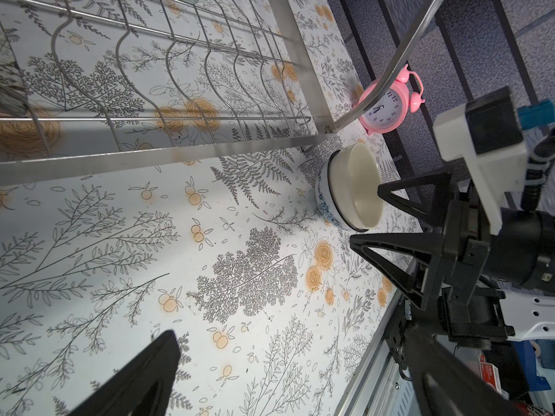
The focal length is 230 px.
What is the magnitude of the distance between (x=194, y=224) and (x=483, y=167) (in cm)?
24.3

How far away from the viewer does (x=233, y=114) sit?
0.998 ft

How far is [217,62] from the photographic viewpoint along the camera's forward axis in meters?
0.310

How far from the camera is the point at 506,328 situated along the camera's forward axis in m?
0.315

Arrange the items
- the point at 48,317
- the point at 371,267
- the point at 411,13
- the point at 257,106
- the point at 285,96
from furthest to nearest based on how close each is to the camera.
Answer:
1. the point at 411,13
2. the point at 371,267
3. the point at 285,96
4. the point at 257,106
5. the point at 48,317

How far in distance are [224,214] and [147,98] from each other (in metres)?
0.131

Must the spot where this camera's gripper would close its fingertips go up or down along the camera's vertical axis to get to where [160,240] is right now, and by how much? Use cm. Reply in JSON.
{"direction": "up", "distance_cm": 2.3}

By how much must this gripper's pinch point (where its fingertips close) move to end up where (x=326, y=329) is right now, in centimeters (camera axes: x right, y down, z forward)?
(6.2, 10.3, 21.7)

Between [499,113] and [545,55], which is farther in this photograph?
[545,55]

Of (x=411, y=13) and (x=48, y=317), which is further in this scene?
(x=411, y=13)

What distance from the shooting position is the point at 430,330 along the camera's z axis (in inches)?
15.43

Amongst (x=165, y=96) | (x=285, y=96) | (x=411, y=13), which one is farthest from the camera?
(x=411, y=13)

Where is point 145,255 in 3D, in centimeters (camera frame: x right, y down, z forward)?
(-11.2, 3.8, 20.6)

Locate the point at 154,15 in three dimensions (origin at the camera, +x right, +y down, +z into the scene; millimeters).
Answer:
(-137, -202, 269)

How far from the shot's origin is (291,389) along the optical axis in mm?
258

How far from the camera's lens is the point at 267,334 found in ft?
0.842

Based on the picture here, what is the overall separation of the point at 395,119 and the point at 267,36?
1.020ft

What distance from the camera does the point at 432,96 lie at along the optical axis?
0.573 m

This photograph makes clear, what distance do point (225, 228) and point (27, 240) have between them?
0.145 metres

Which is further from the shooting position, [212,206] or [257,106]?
[257,106]

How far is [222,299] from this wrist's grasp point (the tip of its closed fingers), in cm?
15.7

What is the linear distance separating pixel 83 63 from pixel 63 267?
0.164 meters

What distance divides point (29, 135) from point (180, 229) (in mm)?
122

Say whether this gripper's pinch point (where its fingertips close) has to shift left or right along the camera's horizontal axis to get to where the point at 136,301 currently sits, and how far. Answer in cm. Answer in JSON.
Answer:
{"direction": "left", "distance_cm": 11.8}

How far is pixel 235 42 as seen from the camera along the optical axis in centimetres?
33.6

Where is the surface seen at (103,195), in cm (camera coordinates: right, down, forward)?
(-14.1, -1.0, 19.8)

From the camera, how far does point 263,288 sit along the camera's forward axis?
26.7 cm
